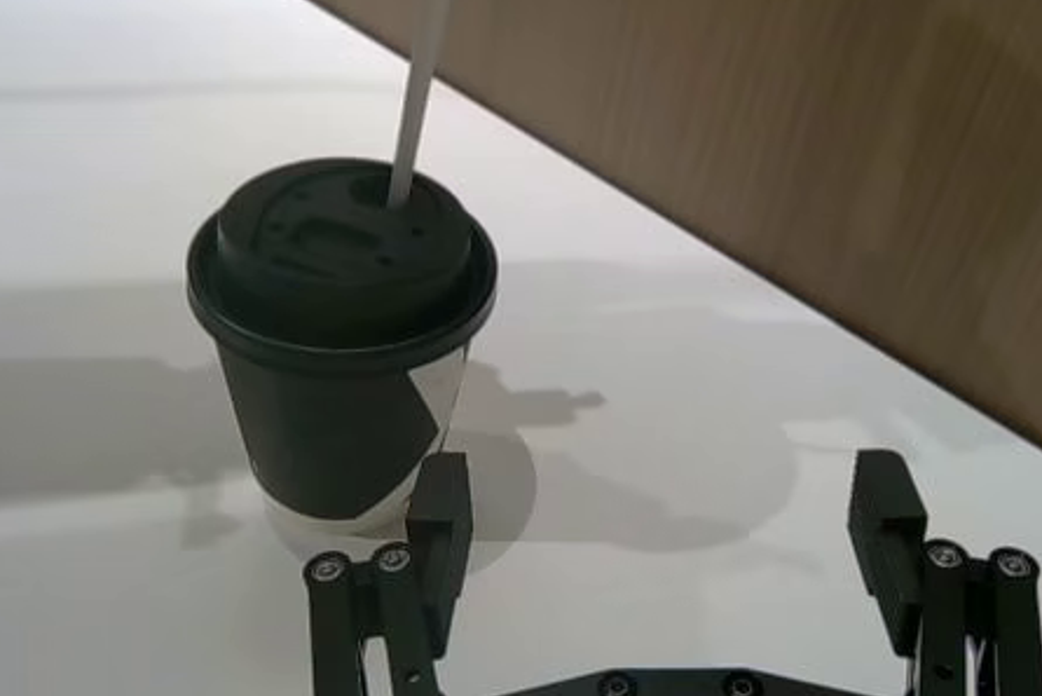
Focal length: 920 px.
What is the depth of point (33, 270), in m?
0.382
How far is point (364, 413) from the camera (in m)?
0.261
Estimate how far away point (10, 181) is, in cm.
42.5
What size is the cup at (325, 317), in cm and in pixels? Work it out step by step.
Real size ≈ 11.1 cm
Opposite edges: (263, 488), (382, 165)
Size in the image = √((382 - 263)² + (488 - 165)²) = 344 px
